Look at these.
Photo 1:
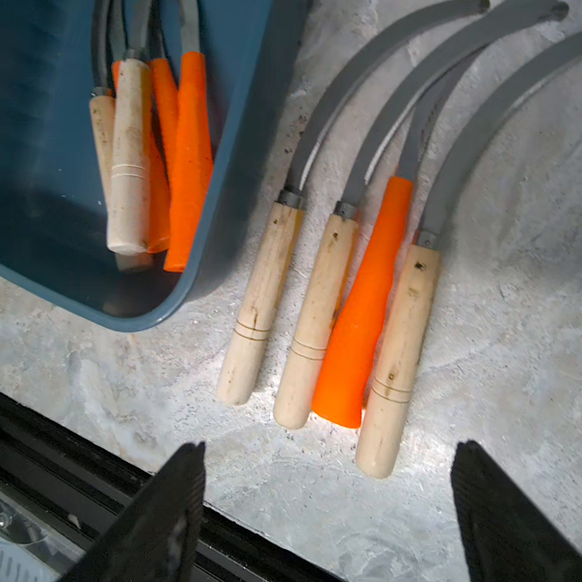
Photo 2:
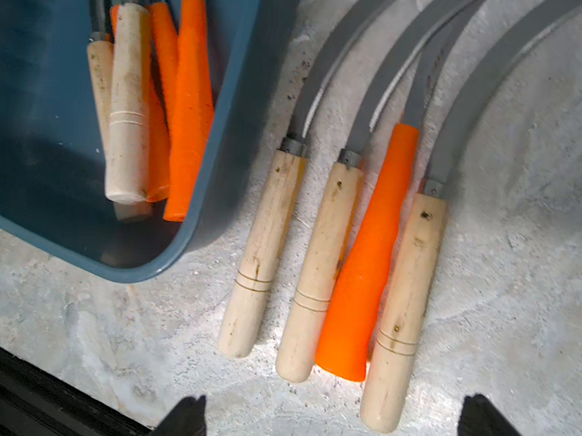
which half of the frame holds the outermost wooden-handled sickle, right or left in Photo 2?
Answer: right
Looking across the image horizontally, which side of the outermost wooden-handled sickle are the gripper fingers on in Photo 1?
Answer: left
